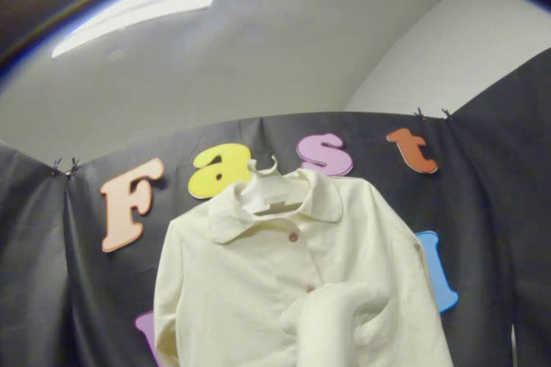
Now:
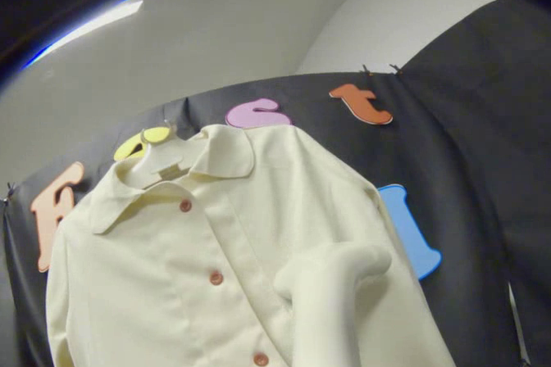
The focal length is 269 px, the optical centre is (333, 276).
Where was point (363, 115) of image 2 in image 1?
[413, 163]
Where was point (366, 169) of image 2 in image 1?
[408, 213]
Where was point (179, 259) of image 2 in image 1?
[286, 275]
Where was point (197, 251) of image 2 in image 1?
[300, 272]
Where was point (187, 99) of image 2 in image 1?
[262, 120]
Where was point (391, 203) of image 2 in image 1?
[427, 250]
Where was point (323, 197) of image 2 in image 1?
[387, 247]
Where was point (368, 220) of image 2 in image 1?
[414, 269]
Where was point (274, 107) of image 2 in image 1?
[339, 144]
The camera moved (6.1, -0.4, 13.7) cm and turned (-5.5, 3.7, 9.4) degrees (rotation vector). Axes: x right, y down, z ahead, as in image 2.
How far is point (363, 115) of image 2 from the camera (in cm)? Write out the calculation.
In image 1: (413, 163)
Lens distortion: too large to triangulate
Depth ≈ 78.1 cm
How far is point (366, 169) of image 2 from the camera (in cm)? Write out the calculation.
In image 1: (408, 213)
Lens distortion: too large to triangulate
Depth ≈ 73.3 cm
